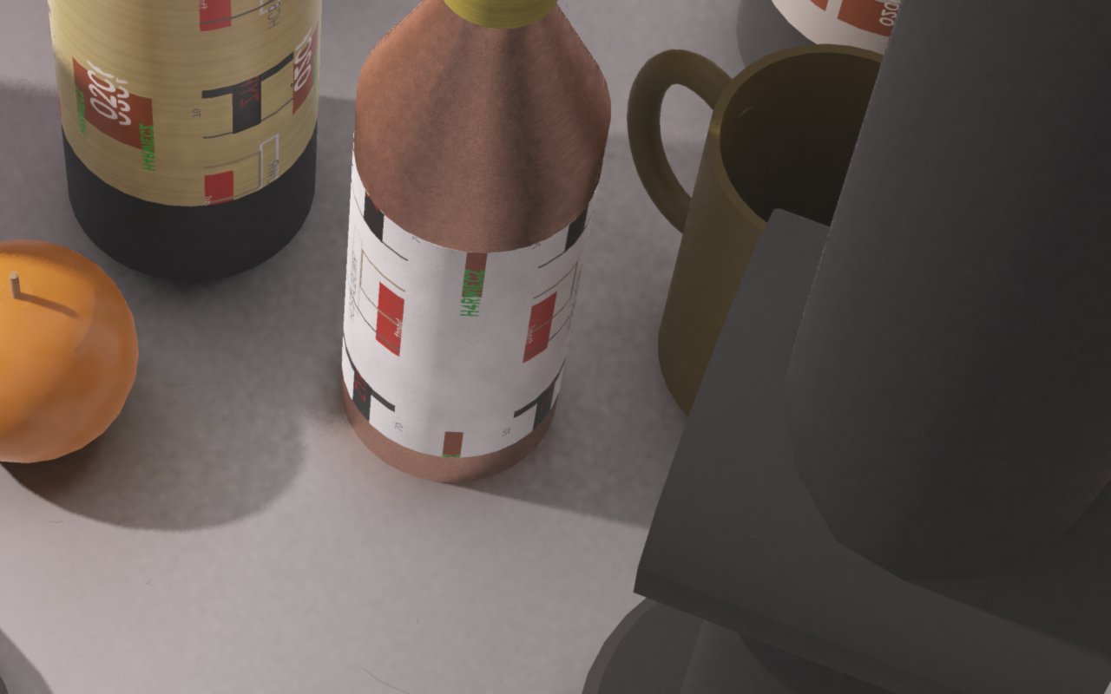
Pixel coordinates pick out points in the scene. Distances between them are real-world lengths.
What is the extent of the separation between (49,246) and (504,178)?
0.159 metres

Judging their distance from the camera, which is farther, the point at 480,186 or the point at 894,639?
the point at 480,186

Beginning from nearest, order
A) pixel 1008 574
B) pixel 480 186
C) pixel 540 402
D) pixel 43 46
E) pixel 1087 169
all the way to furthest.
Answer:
pixel 1087 169 < pixel 1008 574 < pixel 480 186 < pixel 540 402 < pixel 43 46

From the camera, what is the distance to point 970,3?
36.2cm

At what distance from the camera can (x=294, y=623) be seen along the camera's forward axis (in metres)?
0.735

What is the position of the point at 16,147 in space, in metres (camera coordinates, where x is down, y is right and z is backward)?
(-0.062, -0.167, -0.810)

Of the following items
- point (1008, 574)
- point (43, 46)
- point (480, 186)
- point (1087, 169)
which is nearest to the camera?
point (1087, 169)

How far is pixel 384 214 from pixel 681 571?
6.31 inches

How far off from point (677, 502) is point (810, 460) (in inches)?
1.26

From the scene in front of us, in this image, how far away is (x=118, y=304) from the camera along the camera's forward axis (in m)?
0.732

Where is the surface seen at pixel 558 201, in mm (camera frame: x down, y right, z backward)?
(-36, 1, -653)

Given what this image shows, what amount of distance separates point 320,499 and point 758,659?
197 millimetres

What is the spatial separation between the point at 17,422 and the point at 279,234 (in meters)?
0.114

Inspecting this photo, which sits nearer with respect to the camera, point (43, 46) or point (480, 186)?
point (480, 186)

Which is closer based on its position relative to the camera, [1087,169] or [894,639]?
[1087,169]

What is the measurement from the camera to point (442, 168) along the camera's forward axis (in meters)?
0.640

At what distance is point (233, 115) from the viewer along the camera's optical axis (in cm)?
72.5

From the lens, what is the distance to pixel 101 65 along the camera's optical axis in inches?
27.95

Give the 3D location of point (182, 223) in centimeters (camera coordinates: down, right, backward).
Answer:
(-3.6, -10.9, -76.4)

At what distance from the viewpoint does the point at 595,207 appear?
819 mm

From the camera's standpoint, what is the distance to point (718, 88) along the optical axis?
733 millimetres

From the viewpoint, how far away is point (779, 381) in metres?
0.527
